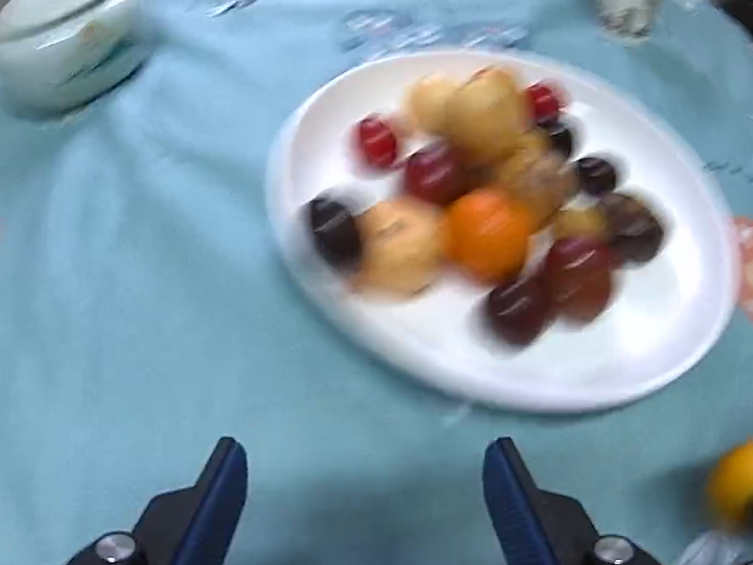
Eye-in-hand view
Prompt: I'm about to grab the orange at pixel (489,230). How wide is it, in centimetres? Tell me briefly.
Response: Probably around 4.2 centimeters.

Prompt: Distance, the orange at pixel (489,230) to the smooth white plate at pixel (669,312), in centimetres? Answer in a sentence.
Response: That's roughly 11.3 centimeters.

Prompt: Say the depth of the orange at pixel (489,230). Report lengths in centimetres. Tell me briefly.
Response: Estimated at 22.3 centimeters.

